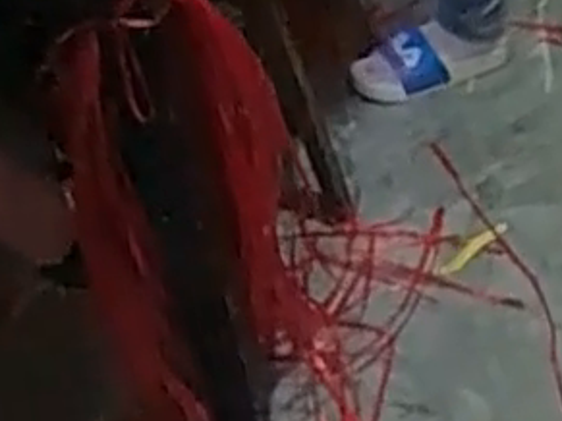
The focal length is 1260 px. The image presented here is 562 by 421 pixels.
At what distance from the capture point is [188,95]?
1268mm

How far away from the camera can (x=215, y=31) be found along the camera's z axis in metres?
1.209

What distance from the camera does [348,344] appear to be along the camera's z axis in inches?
59.68

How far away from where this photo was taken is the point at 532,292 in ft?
5.019

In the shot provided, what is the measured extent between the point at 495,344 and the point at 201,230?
38.0cm

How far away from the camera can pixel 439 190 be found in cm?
170.1

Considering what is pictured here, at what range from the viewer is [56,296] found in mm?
1346

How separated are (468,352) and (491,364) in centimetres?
3.2

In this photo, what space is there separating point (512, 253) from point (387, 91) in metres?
0.382

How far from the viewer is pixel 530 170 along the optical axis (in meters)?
1.643

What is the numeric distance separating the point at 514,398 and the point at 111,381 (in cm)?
44.8

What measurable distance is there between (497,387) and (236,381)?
29.7cm

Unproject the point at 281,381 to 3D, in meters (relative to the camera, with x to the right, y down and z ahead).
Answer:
(0.003, 0.196, 1.488)

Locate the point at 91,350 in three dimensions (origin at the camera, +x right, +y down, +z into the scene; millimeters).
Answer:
(-194, 146, 1393)

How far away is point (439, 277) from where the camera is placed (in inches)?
61.62

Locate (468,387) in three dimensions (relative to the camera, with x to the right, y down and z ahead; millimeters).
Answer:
(218, 205, 1464)

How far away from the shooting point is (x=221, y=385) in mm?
1450
